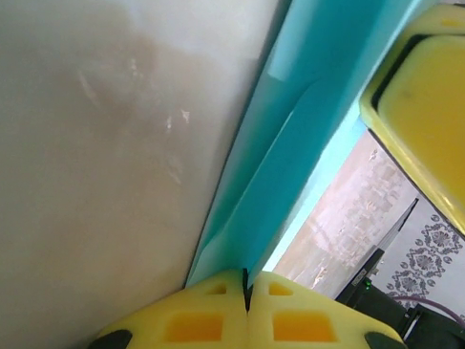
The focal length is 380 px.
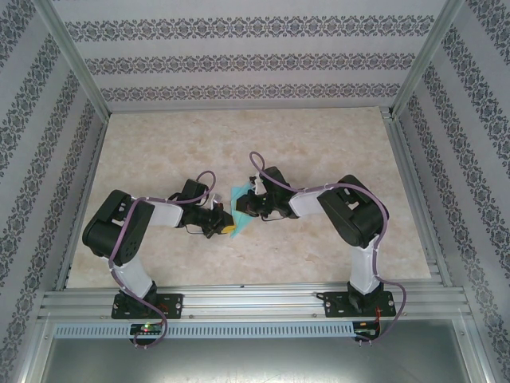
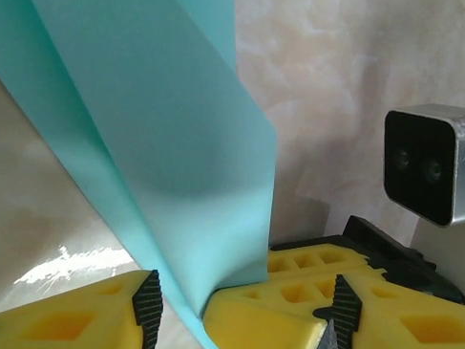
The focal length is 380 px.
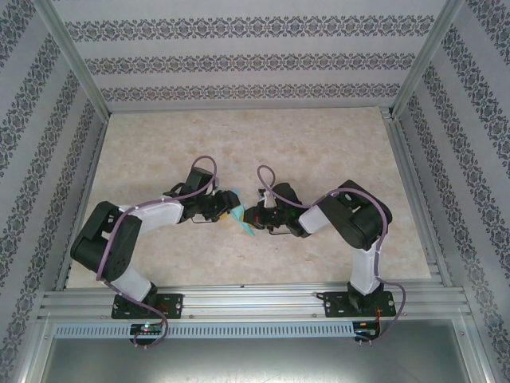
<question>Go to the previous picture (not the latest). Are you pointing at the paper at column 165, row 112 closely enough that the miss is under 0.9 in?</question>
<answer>No</answer>
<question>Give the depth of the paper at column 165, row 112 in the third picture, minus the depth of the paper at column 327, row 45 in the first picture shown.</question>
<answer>1.6 in</answer>
